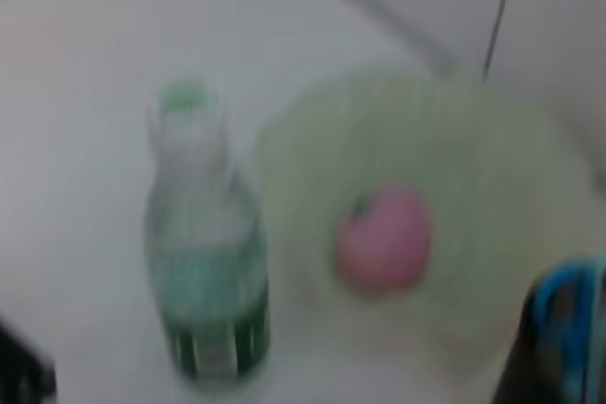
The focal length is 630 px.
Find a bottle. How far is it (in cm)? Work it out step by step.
Location: (207, 282)
Opposite edges: (145, 239), (261, 222)
Apparent size = sqrt((261 - 145)^2 + (239 - 222)^2) = 117 px
Physical size: about 5.7 cm
Depth = focal length * physical size / apparent size = 630 * 5.7 / 117 = 30.7 cm
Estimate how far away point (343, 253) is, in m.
0.415
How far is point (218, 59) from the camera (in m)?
0.630
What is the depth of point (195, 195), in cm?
27.6
